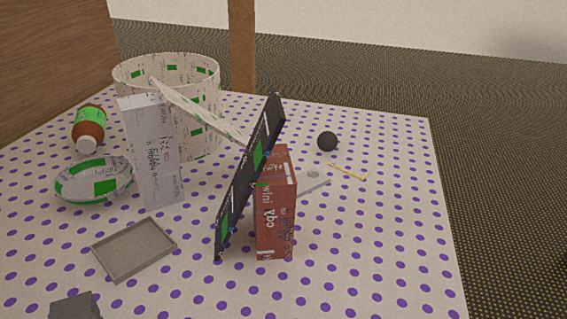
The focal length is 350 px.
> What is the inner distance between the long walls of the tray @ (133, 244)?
around 6.8 centimetres
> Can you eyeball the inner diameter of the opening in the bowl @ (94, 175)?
around 11.0 centimetres
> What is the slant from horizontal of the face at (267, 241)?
around 90 degrees
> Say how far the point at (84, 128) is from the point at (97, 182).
around 12.2 centimetres
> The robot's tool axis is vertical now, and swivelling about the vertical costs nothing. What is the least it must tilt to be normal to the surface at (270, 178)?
around 0 degrees
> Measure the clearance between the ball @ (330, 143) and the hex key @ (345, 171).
around 2.7 centimetres
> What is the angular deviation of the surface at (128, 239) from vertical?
around 90 degrees
